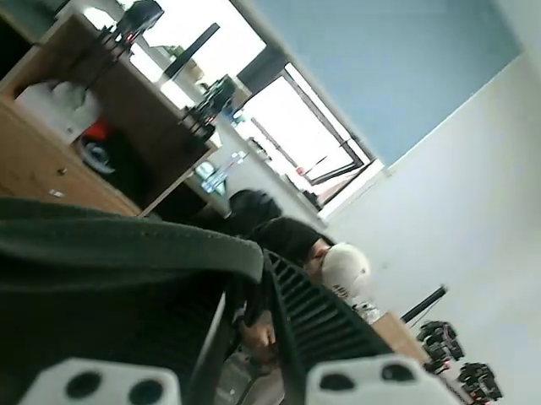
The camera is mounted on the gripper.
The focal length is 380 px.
Is the spot at 300,307 farther from the camera than the spot at 456,283, or is it the other way around? the spot at 456,283
Determine whether the spot at 179,145 or the spot at 341,89 is closer to the camera. the spot at 179,145
What is the direct line distance between the spot at 206,181 and the spot at 341,30, in metres? 1.02 metres
Is the separation between the spot at 341,30 and the camera under 3 metres? yep
The spot at 445,257 or the spot at 206,181: which one is farther away from the camera? the spot at 445,257
From the spot at 300,307, how far is the spot at 341,89, in metres? 2.07 metres
